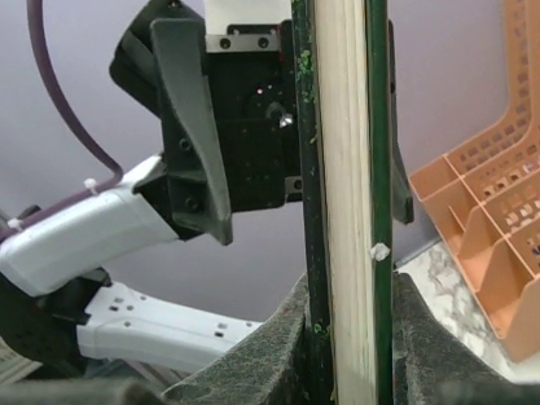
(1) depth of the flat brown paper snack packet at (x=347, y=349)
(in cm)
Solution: no flat brown paper snack packet visible
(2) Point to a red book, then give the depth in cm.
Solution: not in frame
